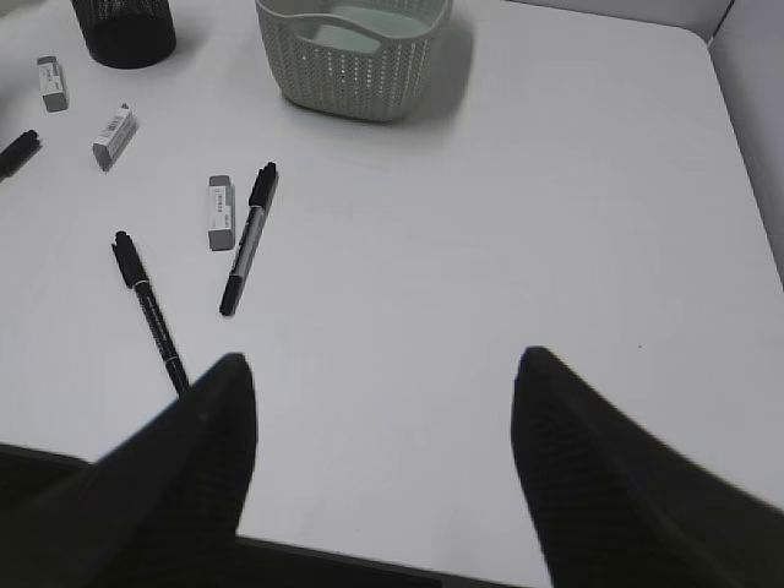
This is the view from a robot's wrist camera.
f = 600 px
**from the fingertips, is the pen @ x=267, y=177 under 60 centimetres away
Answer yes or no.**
yes

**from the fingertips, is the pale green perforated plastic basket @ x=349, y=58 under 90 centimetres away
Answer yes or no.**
yes

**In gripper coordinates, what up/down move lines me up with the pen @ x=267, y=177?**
down: 5.0 centimetres

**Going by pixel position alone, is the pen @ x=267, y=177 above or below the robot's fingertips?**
above

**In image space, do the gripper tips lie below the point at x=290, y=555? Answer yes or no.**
no

